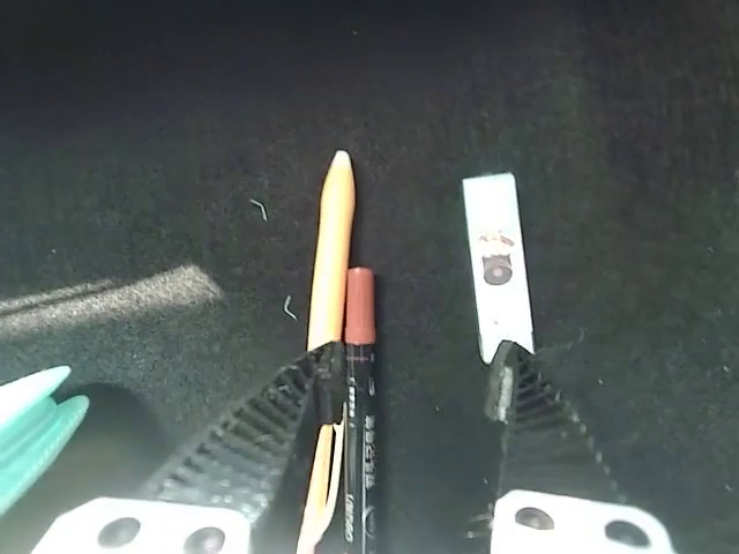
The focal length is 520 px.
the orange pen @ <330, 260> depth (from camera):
0.18 m.
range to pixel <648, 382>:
0.17 m.
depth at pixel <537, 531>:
0.07 m.
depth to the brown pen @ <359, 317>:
0.18 m.
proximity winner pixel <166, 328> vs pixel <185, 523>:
Pixel <185, 523>.
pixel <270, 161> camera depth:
0.20 m.
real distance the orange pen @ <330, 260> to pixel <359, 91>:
0.07 m.
